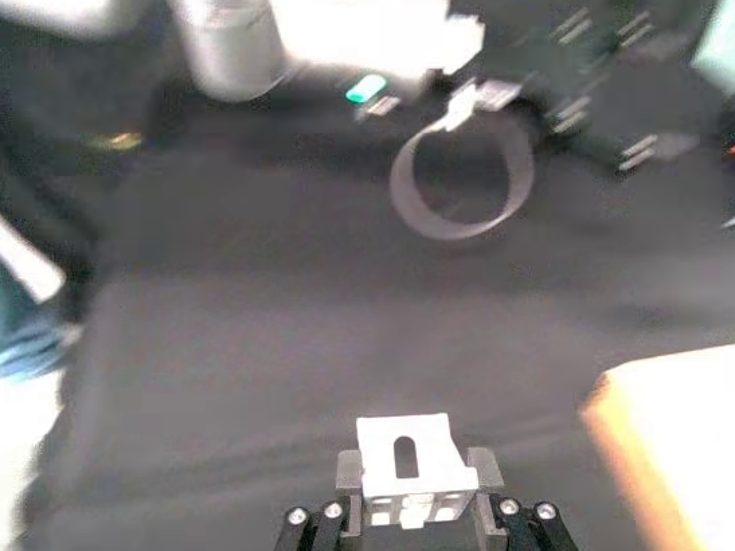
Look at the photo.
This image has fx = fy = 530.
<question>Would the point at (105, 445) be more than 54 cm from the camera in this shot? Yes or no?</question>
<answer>No.</answer>
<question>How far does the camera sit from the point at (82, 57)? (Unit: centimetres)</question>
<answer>Estimated at 76.9 cm.</answer>
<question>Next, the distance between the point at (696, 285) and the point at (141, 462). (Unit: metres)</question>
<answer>About 0.356 m.</answer>
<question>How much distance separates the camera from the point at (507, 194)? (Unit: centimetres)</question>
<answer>Somewhere near 40.5 cm.</answer>
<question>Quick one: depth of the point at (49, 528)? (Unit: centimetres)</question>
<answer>Somewhere near 23.3 cm.</answer>
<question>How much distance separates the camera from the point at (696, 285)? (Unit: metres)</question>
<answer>Roughly 0.352 m from the viewpoint.</answer>
